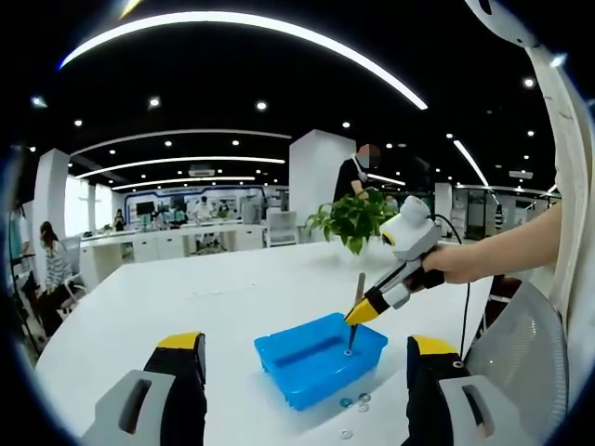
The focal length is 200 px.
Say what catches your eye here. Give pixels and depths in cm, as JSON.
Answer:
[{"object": "white table", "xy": [186, 296], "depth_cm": 48.9}]

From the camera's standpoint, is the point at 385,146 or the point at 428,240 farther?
the point at 385,146

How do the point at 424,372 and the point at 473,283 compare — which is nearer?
the point at 424,372

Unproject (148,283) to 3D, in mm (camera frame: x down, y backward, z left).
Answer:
(156, -543, 604)

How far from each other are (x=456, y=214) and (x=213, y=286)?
6.196 m

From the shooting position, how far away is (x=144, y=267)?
730mm

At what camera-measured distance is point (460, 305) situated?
0.400 metres

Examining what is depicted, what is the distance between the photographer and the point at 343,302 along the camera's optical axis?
0.496 m

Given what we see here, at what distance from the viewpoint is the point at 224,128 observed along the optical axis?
302.7 centimetres

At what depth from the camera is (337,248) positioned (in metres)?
1.209

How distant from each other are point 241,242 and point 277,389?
267.3 cm

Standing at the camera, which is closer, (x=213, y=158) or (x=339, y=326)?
(x=339, y=326)

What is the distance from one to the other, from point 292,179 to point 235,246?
182.4 cm

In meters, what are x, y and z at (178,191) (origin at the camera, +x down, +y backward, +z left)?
(-1.407, -4.475, 3.629)

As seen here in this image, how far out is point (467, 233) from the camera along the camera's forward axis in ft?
14.151

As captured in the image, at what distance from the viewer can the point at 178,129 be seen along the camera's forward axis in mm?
2606

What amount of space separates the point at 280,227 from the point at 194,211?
3.066 m

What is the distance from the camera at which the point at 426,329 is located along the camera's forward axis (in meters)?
0.333
